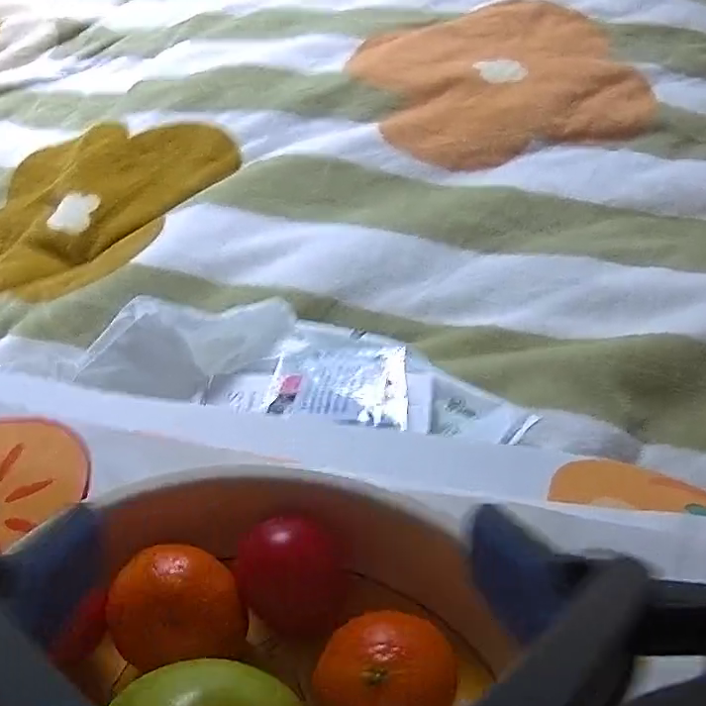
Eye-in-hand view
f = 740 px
**Would moving the red fruit seen at (x=294, y=565) rightward in the camera view bring it horizontally closer to the orange seen at (x=175, y=605)?**
no

**Counting items across the picture from one side, which side, left or right, should you count from for the orange seen at (x=175, y=605) to be counted after the red fruit seen at (x=294, y=565)?**
right

**To centre the bowl seen at (x=170, y=506) in the next shot, should the wrist yaw left or right?**
left

